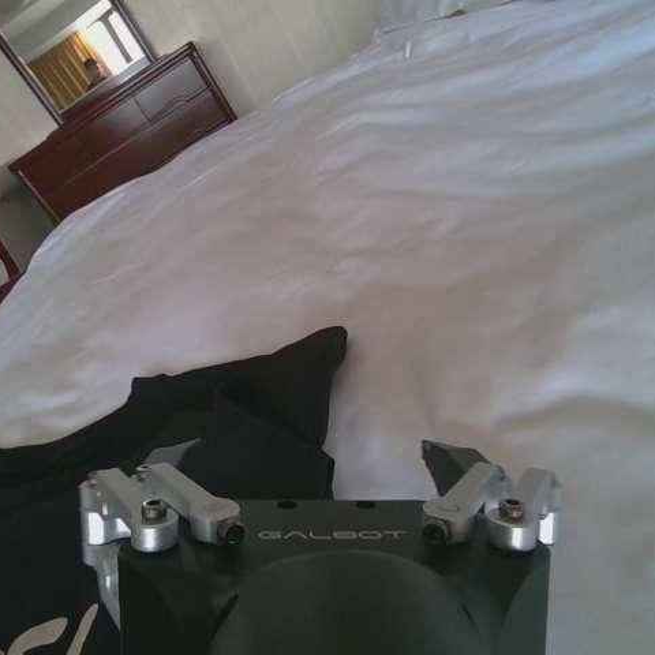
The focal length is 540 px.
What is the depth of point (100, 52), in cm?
283.8
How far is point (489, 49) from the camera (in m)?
0.661
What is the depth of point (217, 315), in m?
0.464
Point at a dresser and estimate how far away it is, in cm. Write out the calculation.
Location: (131, 130)
Opposite edges: (32, 192), (212, 78)
Size in pixels = √((212 − 32)² + (192 − 78)²) = 213 px
True size ≈ 109.1 cm
Depth = focal length × true size ÷ size in pixels = 540 × 109.1 ÷ 213 = 276.6 cm
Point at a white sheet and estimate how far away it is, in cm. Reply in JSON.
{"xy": [498, 201], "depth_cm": 37.9}
